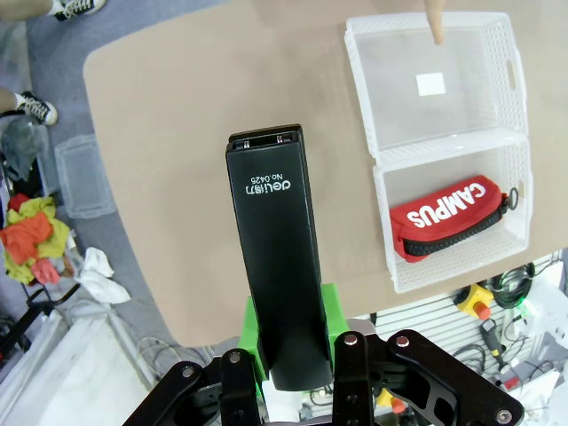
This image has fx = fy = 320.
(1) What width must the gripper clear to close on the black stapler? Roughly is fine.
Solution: 1 inch
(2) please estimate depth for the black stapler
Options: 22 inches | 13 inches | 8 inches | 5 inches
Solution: 5 inches
